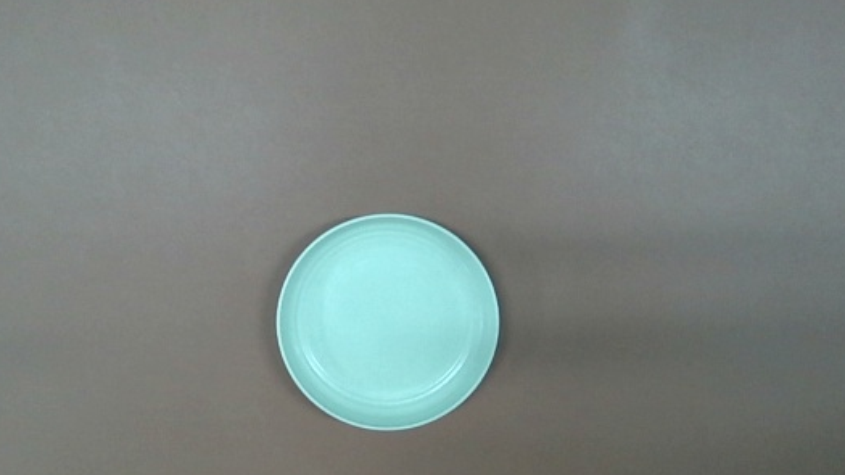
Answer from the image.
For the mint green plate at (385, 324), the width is 8.0 inches.
